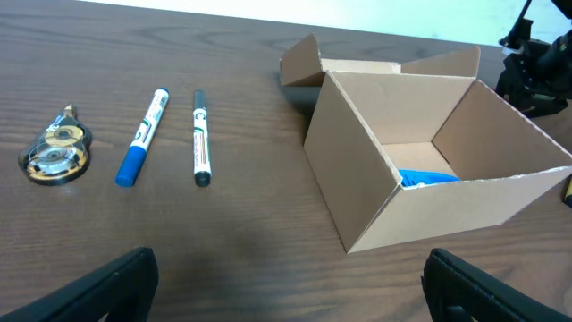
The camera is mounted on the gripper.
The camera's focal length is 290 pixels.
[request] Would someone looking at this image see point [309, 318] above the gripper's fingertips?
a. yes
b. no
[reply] b.
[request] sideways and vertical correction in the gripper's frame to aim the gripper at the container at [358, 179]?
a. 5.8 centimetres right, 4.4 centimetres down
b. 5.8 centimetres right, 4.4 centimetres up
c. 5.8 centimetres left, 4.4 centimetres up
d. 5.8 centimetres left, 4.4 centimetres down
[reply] a.
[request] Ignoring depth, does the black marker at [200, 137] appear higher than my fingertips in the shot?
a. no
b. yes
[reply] b.
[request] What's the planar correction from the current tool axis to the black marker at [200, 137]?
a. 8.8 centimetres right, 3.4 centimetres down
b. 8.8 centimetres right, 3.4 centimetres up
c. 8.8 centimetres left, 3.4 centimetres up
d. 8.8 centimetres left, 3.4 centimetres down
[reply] d.
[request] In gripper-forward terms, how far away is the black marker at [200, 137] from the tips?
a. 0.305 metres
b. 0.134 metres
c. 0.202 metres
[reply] c.
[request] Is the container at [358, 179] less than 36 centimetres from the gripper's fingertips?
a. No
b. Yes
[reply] b.
